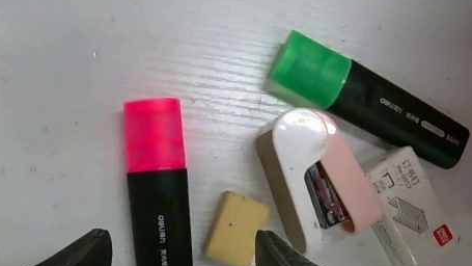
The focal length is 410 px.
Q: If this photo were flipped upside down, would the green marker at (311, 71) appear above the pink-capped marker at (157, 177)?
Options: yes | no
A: no
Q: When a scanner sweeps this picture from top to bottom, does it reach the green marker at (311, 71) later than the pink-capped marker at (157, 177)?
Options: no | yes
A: no
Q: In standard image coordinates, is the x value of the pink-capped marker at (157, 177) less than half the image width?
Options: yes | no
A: yes
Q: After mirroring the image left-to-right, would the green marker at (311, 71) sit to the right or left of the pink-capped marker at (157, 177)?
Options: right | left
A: left
